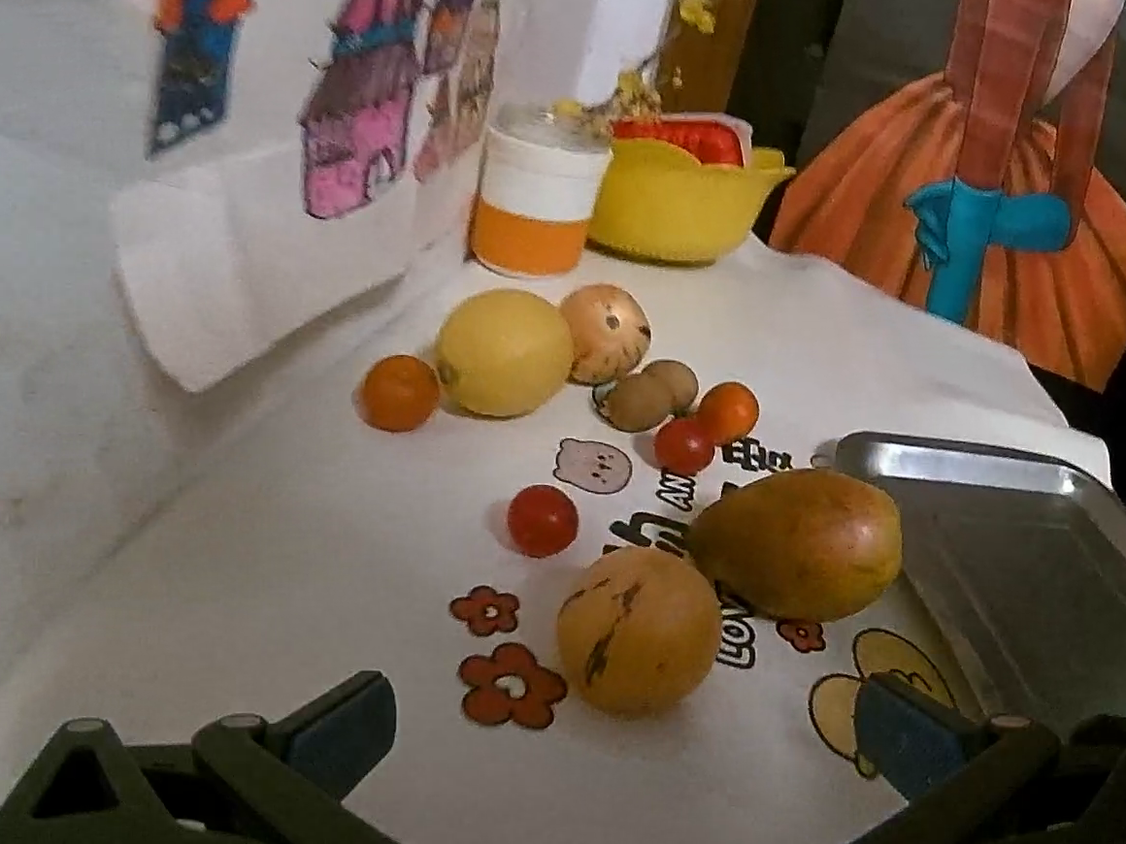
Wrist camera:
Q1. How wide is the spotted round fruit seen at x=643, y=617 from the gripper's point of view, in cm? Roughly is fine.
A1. Looks like 5 centimeters.

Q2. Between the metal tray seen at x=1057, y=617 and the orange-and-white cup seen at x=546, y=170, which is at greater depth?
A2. The orange-and-white cup, I'd say.

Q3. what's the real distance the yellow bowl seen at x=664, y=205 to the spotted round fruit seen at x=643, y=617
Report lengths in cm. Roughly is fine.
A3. They're about 40 centimeters apart.

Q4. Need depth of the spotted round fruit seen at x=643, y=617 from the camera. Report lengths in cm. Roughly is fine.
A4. Its depth is about 19 centimeters.

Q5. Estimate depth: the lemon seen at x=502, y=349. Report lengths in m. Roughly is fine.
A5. Somewhere near 0.29 meters.

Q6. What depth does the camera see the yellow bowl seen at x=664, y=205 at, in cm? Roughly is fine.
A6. Close to 50 centimeters.

